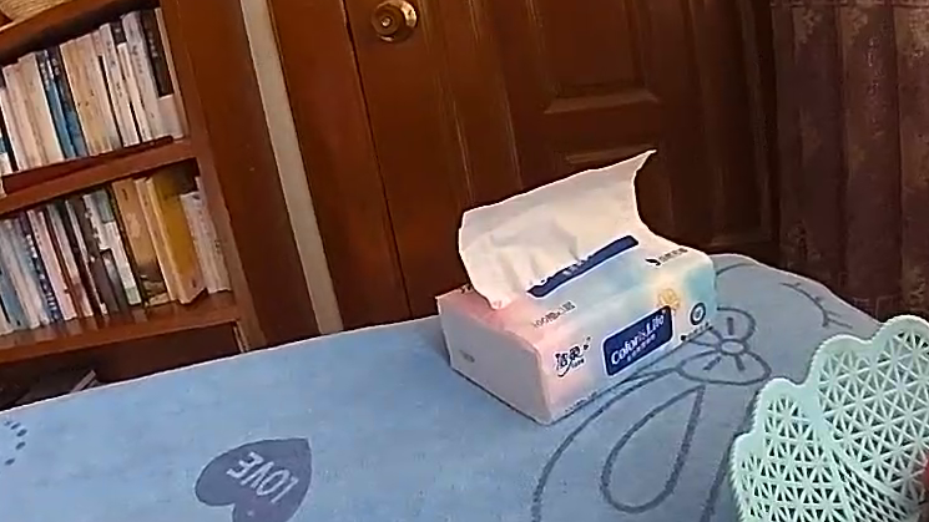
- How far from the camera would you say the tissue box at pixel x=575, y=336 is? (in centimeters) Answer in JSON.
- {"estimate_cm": 35.8}
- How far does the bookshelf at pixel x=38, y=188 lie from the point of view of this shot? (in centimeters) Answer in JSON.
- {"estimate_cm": 107.2}
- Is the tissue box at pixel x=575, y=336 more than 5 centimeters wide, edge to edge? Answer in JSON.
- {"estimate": true}
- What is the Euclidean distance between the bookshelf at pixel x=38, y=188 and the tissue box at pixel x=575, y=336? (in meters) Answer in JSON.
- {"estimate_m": 1.065}
